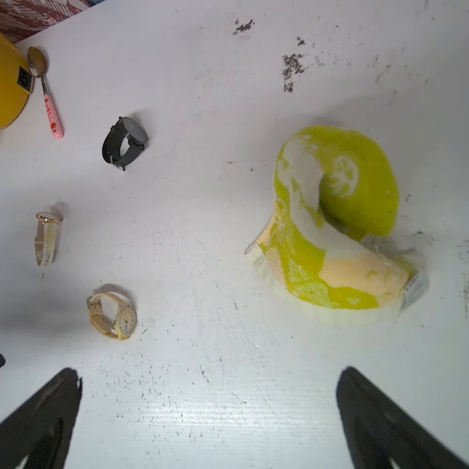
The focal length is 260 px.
In the camera image, is it false that the pale dial isn't on the beige watch's right?
(A) no
(B) yes
B
Which side of the image has the beige watch in it, right or left?
(A) left
(B) right
A
Which way, right or left, should you tell someone standing behind the camera and facing the same way to turn so the pale dial is straight ahead?
(A) right
(B) left
B
